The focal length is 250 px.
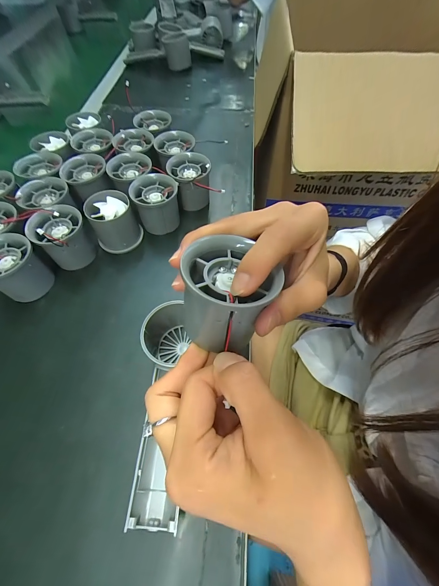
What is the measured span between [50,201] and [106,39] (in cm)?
77.5

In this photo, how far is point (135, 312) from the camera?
0.881 ft

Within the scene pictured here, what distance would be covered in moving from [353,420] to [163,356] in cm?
24.6

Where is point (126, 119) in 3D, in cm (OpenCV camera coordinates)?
(-18.3, -34.3, 49.1)

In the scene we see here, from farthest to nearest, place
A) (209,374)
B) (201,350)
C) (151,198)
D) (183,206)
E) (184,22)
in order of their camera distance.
(184,22)
(183,206)
(151,198)
(201,350)
(209,374)

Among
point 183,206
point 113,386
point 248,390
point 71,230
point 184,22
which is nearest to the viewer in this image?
point 248,390

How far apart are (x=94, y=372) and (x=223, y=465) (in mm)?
183

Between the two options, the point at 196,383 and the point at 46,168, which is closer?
the point at 196,383

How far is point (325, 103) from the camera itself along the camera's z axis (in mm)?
331

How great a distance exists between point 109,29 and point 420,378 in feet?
3.40

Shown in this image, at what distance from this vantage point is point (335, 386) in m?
0.33

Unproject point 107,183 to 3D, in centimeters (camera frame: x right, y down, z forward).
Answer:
(-13.9, -13.4, 30.7)

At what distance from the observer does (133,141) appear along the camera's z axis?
357mm

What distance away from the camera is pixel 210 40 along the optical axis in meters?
0.60

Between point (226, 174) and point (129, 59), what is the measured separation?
1.473ft

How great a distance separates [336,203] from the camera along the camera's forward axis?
506mm

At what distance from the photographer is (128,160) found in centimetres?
32.6

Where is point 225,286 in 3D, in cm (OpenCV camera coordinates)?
(0.3, -0.3, 13.9)

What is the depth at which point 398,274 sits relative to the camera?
0.677ft

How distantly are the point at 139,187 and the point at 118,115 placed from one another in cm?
30.5

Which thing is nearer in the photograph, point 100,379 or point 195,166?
point 100,379

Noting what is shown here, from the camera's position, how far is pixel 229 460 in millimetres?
100

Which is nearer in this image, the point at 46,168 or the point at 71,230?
the point at 71,230
